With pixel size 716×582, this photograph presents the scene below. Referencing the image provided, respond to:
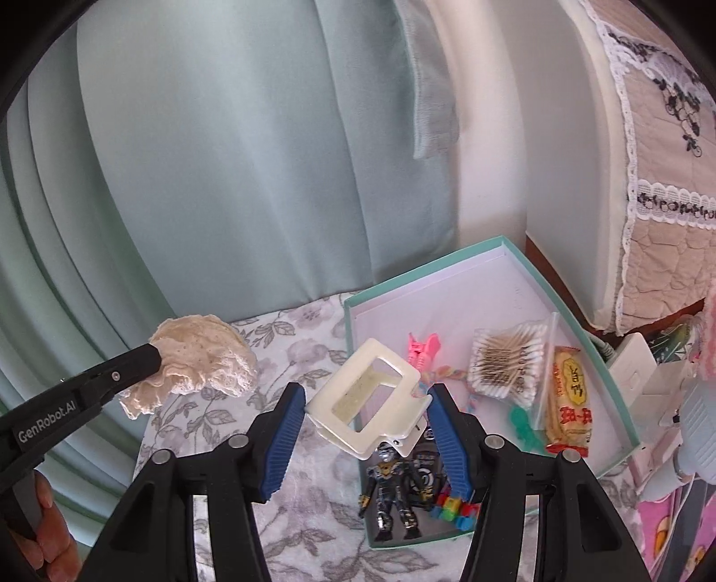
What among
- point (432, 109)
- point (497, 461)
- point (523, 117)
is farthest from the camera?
point (523, 117)

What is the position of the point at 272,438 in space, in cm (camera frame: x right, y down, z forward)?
(-2.9, 4.0, 8.0)

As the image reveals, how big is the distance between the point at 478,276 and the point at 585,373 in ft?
0.587

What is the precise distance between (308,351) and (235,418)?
0.453ft

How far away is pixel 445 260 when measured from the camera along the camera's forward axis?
1.092ft

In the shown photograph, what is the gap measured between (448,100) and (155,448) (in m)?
0.601

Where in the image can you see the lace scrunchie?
(201,358)

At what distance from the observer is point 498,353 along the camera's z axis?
212 mm

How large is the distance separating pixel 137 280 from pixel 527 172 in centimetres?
63.4

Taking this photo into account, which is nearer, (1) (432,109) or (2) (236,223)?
(1) (432,109)

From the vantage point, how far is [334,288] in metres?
0.427

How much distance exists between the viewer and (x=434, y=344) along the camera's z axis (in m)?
0.272

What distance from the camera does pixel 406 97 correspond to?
22.1cm

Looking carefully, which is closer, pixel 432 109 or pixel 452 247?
pixel 432 109

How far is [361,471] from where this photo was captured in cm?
20.8

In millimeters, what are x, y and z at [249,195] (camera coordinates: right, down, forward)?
(-144, -154, 307)

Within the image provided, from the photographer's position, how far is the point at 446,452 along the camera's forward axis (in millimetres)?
88

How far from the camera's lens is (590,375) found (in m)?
0.185

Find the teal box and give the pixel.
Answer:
(597, 421)
